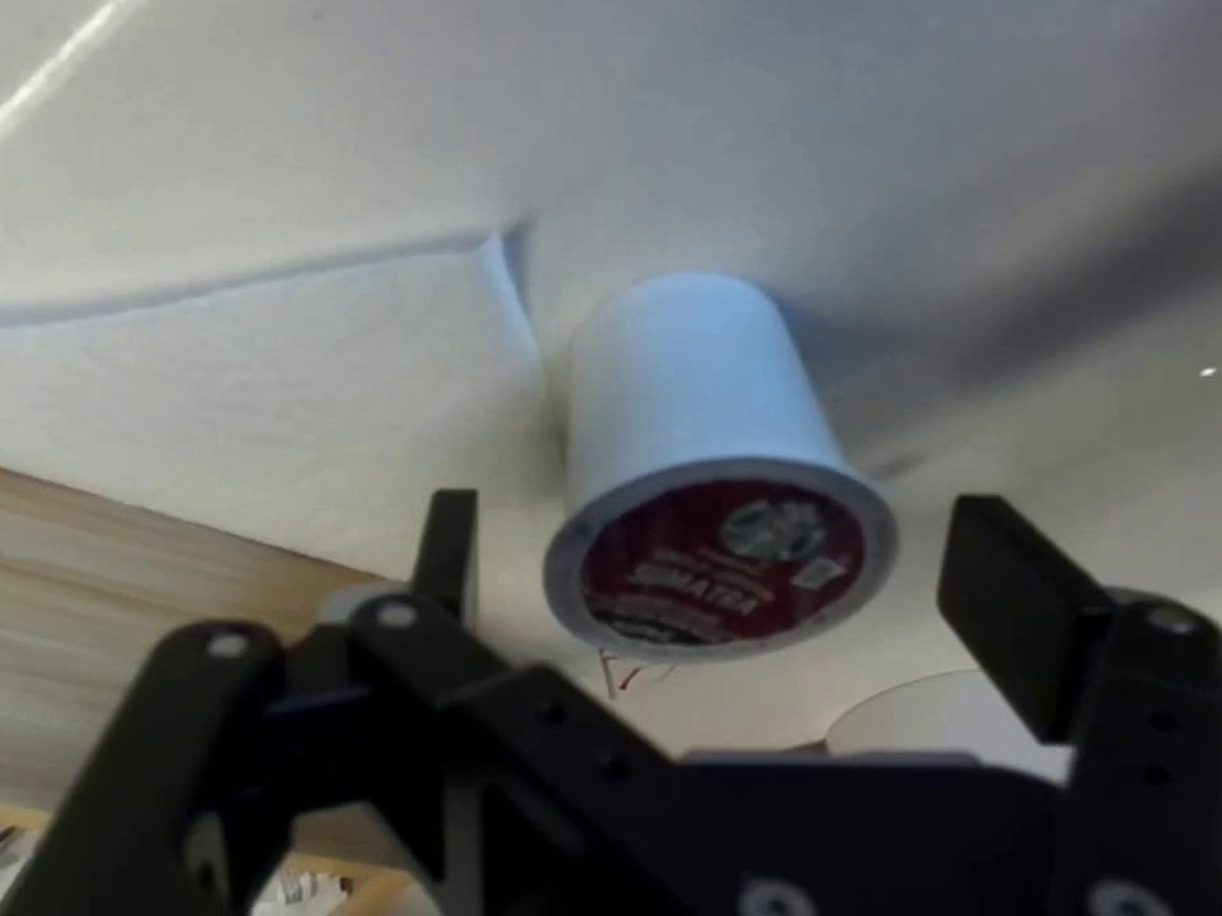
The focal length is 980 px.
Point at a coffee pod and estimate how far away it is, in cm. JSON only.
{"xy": [695, 381], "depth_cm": 13.4}
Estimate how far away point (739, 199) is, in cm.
14.4
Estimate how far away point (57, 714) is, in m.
0.164
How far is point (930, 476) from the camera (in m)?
0.195
